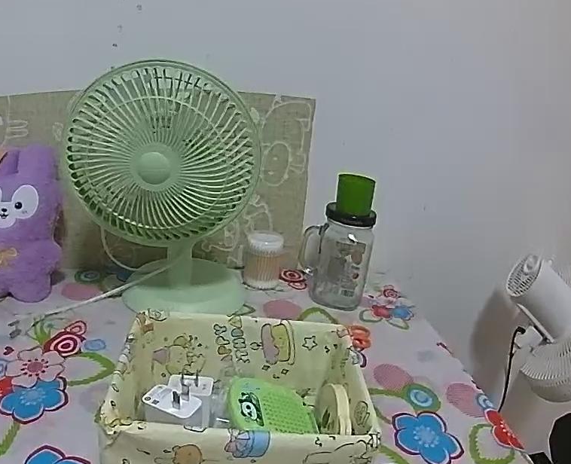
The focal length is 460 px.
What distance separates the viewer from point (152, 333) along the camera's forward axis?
406 millimetres

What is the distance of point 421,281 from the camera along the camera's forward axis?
87.8 centimetres

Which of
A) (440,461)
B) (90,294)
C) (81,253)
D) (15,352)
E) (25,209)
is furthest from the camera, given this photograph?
(81,253)

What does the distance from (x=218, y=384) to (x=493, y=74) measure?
0.73m

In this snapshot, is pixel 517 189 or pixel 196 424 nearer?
pixel 196 424

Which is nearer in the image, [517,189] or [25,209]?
[25,209]

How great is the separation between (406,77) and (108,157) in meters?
0.51

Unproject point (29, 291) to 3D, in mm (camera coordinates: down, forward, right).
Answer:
(75, 571, -353)

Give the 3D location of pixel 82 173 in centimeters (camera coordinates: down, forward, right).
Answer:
(-7.1, 47.8, -21.9)

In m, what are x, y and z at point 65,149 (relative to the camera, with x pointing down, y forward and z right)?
(-0.100, 0.470, -0.236)

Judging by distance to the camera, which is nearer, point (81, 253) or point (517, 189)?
point (81, 253)

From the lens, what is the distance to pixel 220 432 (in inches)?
10.82

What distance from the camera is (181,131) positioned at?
459 millimetres

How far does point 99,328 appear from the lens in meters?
0.54

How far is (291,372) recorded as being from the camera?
0.43 m

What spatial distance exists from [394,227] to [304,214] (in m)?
0.17

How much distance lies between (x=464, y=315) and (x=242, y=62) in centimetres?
66.5

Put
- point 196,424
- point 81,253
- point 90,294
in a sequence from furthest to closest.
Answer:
1. point 81,253
2. point 90,294
3. point 196,424

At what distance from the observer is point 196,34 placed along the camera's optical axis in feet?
2.07

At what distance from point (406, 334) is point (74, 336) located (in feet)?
1.47

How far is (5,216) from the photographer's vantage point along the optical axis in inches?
21.66

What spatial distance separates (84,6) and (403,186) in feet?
1.90

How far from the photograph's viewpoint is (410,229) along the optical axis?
32.76 inches
